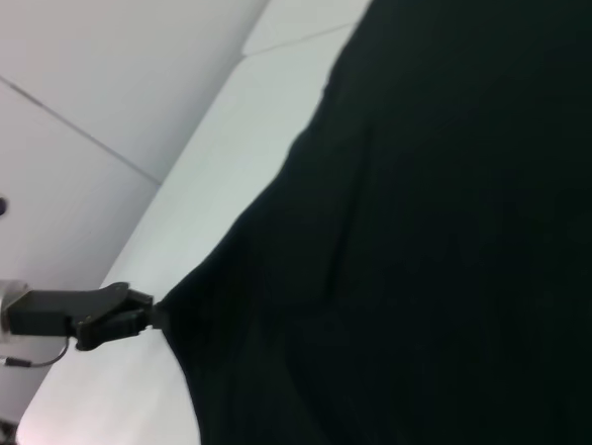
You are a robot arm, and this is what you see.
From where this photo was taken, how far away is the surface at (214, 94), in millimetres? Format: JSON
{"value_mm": 934}

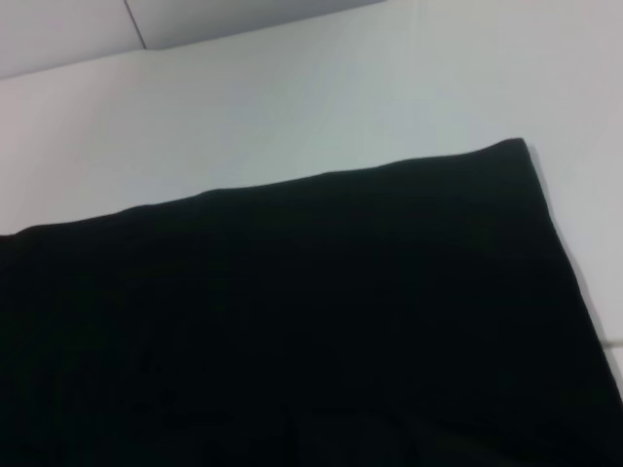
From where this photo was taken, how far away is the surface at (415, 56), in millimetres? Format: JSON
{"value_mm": 604}

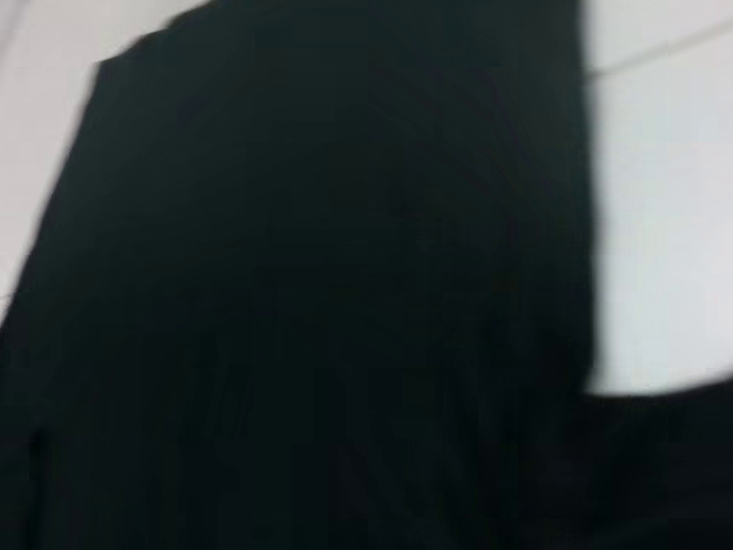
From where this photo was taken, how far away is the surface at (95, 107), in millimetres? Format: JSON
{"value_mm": 688}

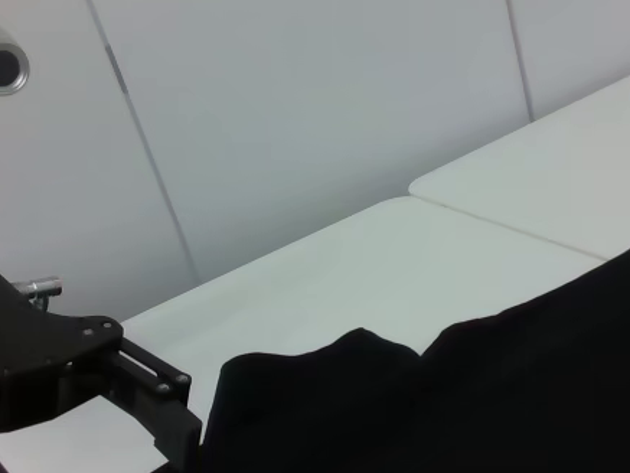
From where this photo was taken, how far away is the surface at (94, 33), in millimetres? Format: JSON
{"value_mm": 755}

